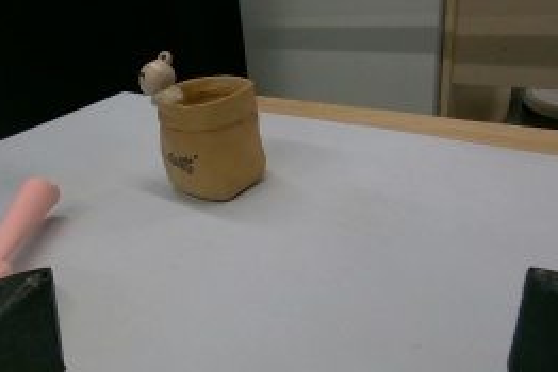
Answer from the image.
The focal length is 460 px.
Operator: In a Ken Burns effect going from the handle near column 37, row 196 to the tan cup, does the view drift right or left? Answer in JSON.
Robot: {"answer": "right"}
Operator: Which direction should a lid resting on the tan cup be shifted in the image to cover the handle instead, left or right? Answer in JSON.
Robot: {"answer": "left"}
